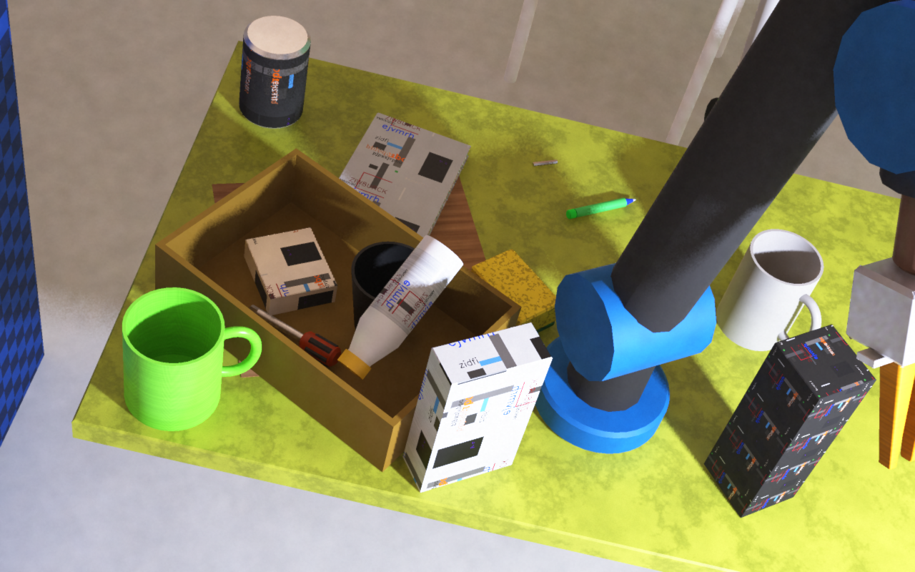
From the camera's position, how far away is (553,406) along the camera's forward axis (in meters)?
1.244

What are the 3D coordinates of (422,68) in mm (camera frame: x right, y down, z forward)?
(-75, -473, 2781)

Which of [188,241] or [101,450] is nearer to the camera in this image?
[188,241]

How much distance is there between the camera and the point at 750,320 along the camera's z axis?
4.438 ft

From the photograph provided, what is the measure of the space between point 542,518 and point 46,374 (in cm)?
117.9

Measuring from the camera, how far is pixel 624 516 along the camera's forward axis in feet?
3.984

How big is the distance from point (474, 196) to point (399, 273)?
0.292 m

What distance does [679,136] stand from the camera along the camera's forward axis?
2.716 m

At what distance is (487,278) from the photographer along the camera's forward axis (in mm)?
1329

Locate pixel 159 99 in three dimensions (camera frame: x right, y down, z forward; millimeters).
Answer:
(-598, -376, 2572)

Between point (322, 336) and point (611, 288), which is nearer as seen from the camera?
point (611, 288)

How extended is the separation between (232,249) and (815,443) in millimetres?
615

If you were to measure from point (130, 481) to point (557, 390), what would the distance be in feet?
3.230

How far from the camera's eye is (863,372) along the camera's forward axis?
1119 mm

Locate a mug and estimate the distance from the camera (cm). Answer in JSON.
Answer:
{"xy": [177, 339], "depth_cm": 122.2}

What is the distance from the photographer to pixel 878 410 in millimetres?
1358

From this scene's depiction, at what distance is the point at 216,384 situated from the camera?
118.2 centimetres

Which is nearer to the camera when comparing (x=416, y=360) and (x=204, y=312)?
(x=204, y=312)
